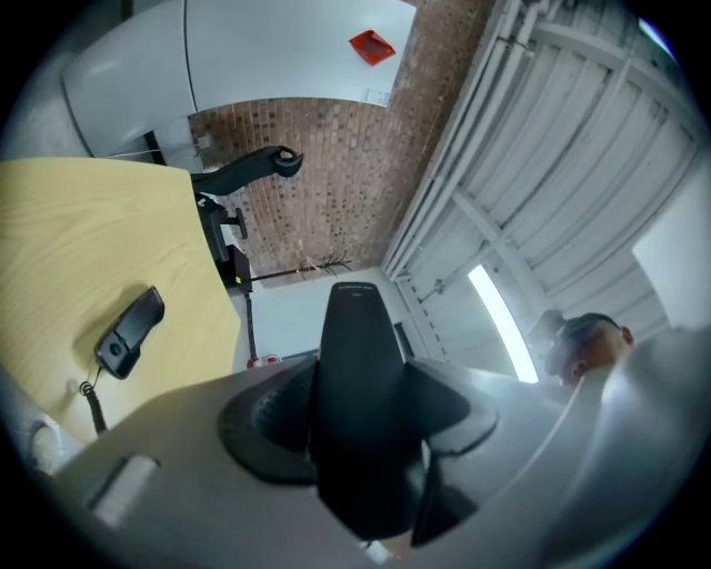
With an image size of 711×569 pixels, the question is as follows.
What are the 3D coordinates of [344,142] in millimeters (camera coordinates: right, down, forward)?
(-106, -1107, 1140)

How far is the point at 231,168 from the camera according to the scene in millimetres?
577

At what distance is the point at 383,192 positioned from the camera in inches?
69.13

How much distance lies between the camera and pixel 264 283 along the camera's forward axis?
2.495 meters

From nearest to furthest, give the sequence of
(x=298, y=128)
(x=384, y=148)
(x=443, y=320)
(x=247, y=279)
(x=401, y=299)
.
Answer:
1. (x=298, y=128)
2. (x=384, y=148)
3. (x=247, y=279)
4. (x=443, y=320)
5. (x=401, y=299)

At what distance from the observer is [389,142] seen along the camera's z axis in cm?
123.5

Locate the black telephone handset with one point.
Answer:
(131, 331)

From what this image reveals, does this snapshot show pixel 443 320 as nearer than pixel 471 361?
No

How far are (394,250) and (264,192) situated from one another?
1.972 meters

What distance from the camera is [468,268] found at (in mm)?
1724

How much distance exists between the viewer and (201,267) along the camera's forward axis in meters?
0.408

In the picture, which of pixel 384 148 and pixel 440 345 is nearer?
pixel 384 148

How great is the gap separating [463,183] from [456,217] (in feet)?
1.310

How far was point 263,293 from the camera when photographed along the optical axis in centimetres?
259.9

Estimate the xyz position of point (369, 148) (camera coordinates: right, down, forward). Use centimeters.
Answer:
(9.9, -113.8, 124.1)

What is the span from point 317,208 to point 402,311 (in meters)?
2.183

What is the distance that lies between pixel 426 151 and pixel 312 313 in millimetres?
2638

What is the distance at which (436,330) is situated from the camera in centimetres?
253.9
